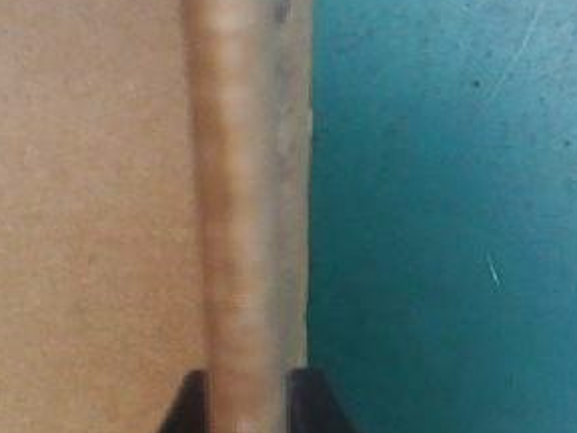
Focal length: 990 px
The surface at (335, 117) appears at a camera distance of 12 inches.
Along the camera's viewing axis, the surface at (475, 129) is 12 inches out.
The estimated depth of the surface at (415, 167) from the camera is 12 inches.
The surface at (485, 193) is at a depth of 12 inches.
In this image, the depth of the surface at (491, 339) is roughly 12 inches.
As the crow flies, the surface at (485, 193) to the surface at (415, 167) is 1 inch.
